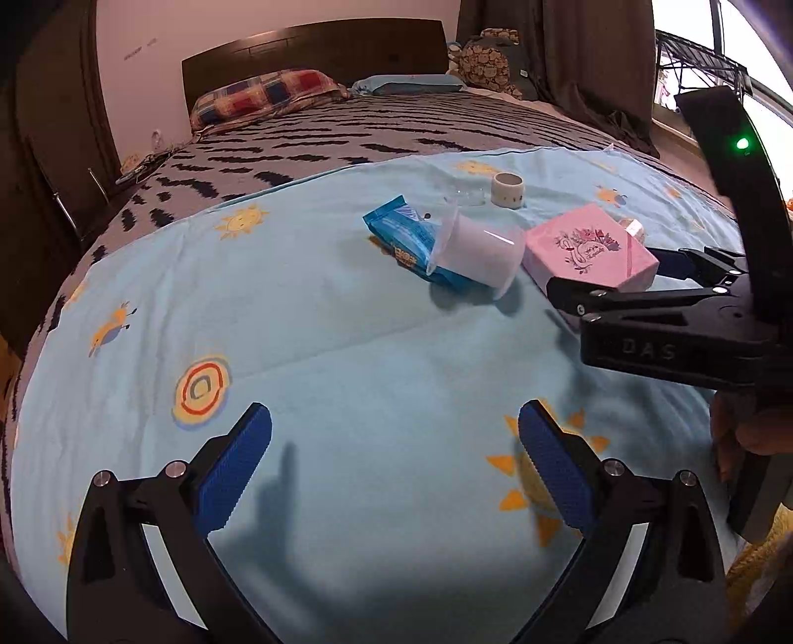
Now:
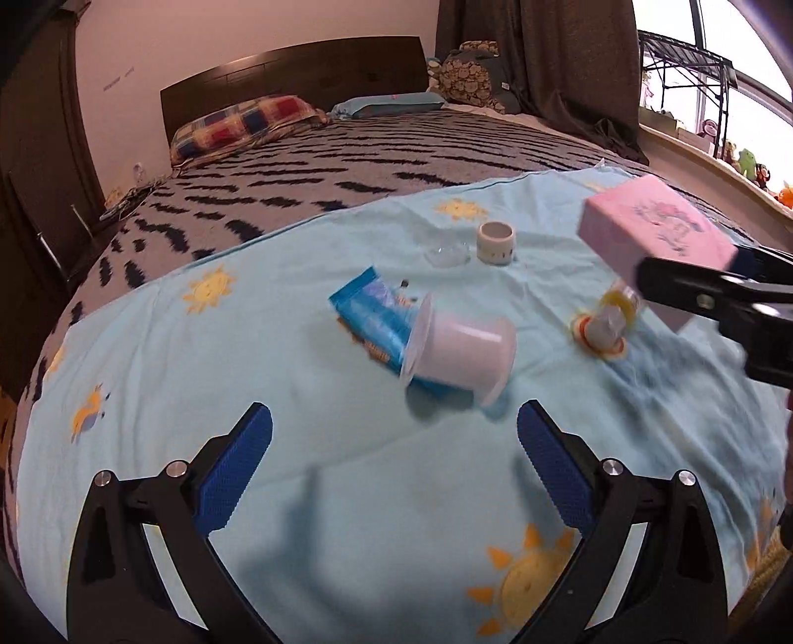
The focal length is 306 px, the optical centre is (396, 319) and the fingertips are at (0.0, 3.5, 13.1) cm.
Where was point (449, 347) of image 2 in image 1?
[470, 240]
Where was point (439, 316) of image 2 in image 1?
[462, 218]
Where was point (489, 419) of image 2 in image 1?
[503, 313]
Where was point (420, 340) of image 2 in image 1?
[444, 236]
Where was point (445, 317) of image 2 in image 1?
[468, 219]
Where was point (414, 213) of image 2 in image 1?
[434, 167]
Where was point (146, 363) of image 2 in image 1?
[177, 279]
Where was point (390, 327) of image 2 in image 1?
[417, 237]
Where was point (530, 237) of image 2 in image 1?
[538, 190]
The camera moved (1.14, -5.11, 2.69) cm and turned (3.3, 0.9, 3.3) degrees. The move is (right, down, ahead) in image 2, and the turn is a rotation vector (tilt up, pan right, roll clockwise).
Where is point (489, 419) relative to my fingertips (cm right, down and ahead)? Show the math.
Match in image 1: (503, 313)
Lens distortion: too large to triangulate
Estimated depth ≈ 15.2 cm
Right of the camera ≈ 5.0 cm
Down from the camera ≈ 5.4 cm
Offset = (right, down, depth) − fingertips = (5.0, 5.4, 15.2) − (0.0, 3.5, 13.1) = (5.0, 1.9, 2.1) cm
Is that point where the fingertips would close? no
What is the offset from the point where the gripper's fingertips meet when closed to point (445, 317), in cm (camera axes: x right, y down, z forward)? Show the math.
Match in image 1: (468, 219)
Lens distortion: too large to triangulate
Estimated depth ≈ 14.6 cm
Right of the camera = (x − centre x) × depth / focal length = (445 − 396) × 14.6 / 306 = 2.3 cm
Down from the camera = (y − centre y) × depth / focal length = (317 − 319) × 14.6 / 306 = -0.1 cm
Offset = (right, down, depth) − fingertips = (2.3, -0.1, 14.6) − (0.0, 3.5, 13.1) = (2.3, -3.6, 1.5) cm
Is that point where the fingertips would close? no
